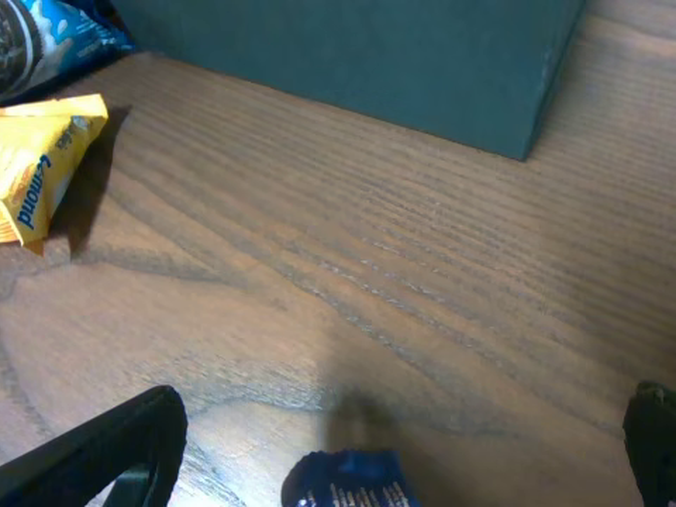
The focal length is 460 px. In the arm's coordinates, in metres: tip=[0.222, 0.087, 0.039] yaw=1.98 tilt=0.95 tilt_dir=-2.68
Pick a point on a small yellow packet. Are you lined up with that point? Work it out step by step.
Small yellow packet: at (21, 142)
Going straight down, the gripper lands at: (412, 448)
Gap right in the image ~ -0.150 m
Gap up in the image ~ 0.106 m
Image right, in the arm's axes = (cos(yaw), sin(yaw)) = (cos(1.98), sin(1.98)) = (-0.398, 0.917)
Image up, in the arm's axes = (-sin(yaw), cos(yaw)) = (-0.917, -0.398)
Move = gap right * image right + gap up * image up = -0.150 * (-0.398, 0.917) + 0.106 * (-0.917, -0.398) = (-0.038, -0.180) m
New position = tip + move = (0.222, 0.087) + (-0.038, -0.180) = (0.184, -0.093) m
Distance to move = sqrt((-0.038)**2 + (-0.180)**2) = 0.184 m
Lined up (within 0.02 m)? 0.184 >= 0.02, so no
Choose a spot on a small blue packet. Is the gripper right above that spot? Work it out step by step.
Small blue packet: at (347, 478)
Going straight down, the gripper lands at: (412, 448)
Gap right in the image ~ -0.016 m
Gap up in the image ~ -0.009 m
Image right, in the arm's axes = (cos(yaw), sin(yaw)) = (cos(1.98), sin(1.98)) = (-0.398, 0.917)
Image up, in the arm's axes = (-sin(yaw), cos(yaw)) = (-0.917, -0.398)
Move = gap right * image right + gap up * image up = -0.016 * (-0.398, 0.917) + (-0.009) * (-0.917, -0.398) = (0.015, -0.011) m
New position = tip + move = (0.222, 0.087) + (0.015, -0.011) = (0.237, 0.076) m
Distance to move = sqrt(0.015**2 + (-0.011)**2) = 0.019 m
Lined up (within 0.02 m)? 0.019 < 0.02, so yes
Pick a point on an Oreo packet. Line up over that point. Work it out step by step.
Oreo packet: at (28, 41)
Going straight down, the gripper lands at: (412, 448)
Gap right in the image ~ -0.168 m
Gap up in the image ~ 0.162 m
Image right, in the arm's axes = (cos(yaw), sin(yaw)) = (cos(1.98), sin(1.98)) = (-0.398, 0.917)
Image up, in the arm's axes = (-sin(yaw), cos(yaw)) = (-0.917, -0.398)
Move = gap right * image right + gap up * image up = -0.168 * (-0.398, 0.917) + 0.162 * (-0.917, -0.398) = (-0.082, -0.219) m
New position = tip + move = (0.222, 0.087) + (-0.082, -0.219) = (0.140, -0.132) m
Distance to move = sqrt((-0.082)**2 + (-0.219)**2) = 0.234 m
Lined up before the move (within 0.02 m)? 0.234 >= 0.02, so no
